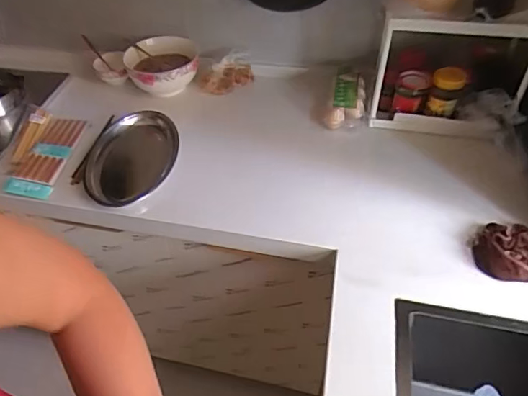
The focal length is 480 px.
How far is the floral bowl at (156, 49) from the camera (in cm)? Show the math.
Opposite edges: (122, 60), (198, 60)
Actual span ≈ 20.5 cm
Apparent span = 198 - 122 = 76 px
Distance = focal length · actual span / apparent span = 480 · 20.5 / 76 = 129.5 cm
